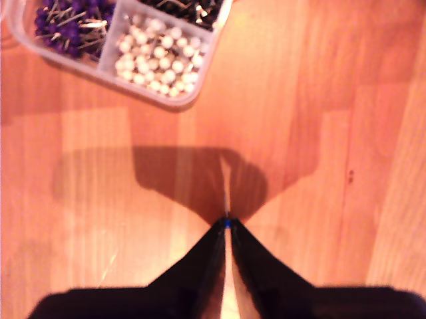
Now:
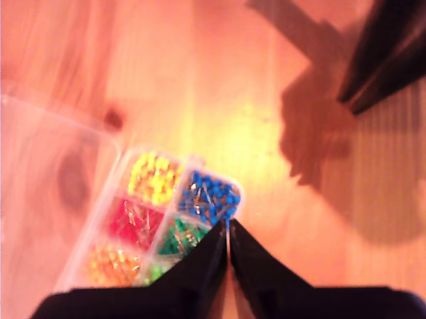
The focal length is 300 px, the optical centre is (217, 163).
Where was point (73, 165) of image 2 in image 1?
out of view
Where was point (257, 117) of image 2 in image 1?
out of view
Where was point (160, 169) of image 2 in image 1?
out of view
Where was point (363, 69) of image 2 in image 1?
moved
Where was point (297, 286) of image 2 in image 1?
on the gripper
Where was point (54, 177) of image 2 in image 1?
out of view
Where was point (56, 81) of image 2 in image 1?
out of view
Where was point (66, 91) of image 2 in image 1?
out of view
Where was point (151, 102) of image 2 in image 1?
out of view
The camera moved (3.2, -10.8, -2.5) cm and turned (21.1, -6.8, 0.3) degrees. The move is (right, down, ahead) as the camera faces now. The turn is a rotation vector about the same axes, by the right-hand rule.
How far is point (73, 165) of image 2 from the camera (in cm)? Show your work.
Same point in image 1: out of view, so can't triangulate
Estimated depth ≈ 17.1 cm
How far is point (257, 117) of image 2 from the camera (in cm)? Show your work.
Same point in image 1: out of view, so can't triangulate
Estimated depth ≈ 16.7 cm
